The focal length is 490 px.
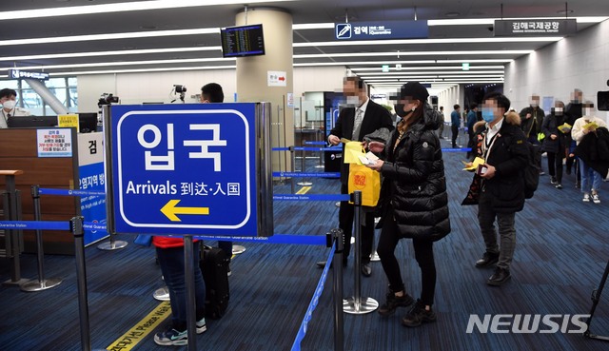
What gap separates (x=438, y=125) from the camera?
2980 mm

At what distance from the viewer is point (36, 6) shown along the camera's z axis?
933 cm

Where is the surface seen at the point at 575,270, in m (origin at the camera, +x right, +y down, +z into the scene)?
(2.34, 0.82, 4.27)

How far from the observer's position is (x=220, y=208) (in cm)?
154

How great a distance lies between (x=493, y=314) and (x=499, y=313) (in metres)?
0.05

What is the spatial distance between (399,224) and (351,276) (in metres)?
1.27

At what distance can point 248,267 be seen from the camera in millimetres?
4512

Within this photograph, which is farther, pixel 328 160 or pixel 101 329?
pixel 328 160

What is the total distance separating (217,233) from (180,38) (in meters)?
13.2

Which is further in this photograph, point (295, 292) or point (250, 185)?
point (295, 292)

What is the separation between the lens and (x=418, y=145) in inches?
116

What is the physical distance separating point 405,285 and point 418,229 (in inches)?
45.6

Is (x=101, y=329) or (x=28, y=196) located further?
(x=28, y=196)

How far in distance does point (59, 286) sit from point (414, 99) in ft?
10.5

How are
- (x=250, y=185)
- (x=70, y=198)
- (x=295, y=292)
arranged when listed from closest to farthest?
(x=250, y=185) → (x=295, y=292) → (x=70, y=198)

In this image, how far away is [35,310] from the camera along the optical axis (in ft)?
11.7

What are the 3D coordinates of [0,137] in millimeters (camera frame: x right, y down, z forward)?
(-3138, -393, 5098)

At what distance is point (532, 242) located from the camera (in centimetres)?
529

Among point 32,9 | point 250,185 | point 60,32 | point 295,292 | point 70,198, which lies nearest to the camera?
point 250,185

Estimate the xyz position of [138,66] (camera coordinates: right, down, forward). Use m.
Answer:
(-7.04, -4.64, 20.95)

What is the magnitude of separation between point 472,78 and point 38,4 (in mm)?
25652

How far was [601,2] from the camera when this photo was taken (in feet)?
31.2

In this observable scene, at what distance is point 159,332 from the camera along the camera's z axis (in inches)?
123
